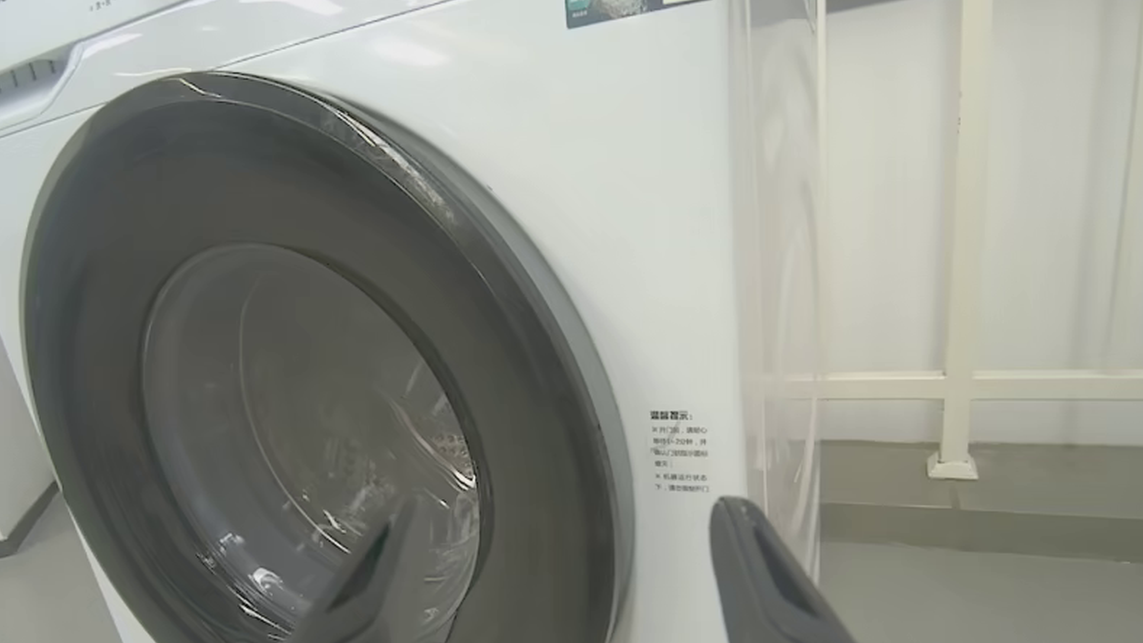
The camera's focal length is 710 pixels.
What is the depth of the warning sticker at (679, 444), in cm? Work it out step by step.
Actual span ≈ 4.4 cm
Endpoints: (679, 408), (681, 491)
Apparent span = sqrt((681 - 679)^2 + (491 - 408)^2) = 83 px
Distance from the camera = focal length * actual span / apparent span = 710 * 4.4 / 83 = 37.6 cm
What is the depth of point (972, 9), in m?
0.851
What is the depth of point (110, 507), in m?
0.538
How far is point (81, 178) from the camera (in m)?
0.420
